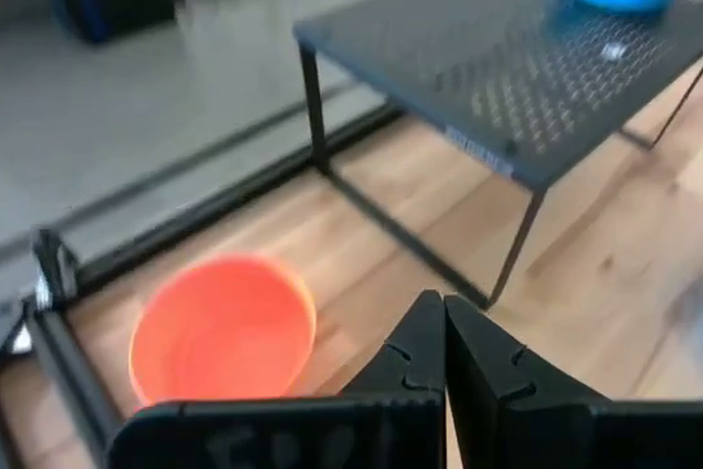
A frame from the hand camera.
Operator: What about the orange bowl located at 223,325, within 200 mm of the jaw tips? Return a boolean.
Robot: false
